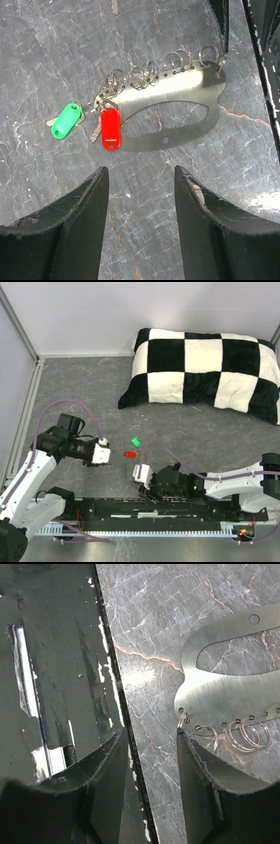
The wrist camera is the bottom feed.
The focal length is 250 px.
the black rail at column 54, row 651 lateral displacement = Left by 7.4 cm
tool tip to the black rail at column 54, row 651 along axis = 7.0 cm
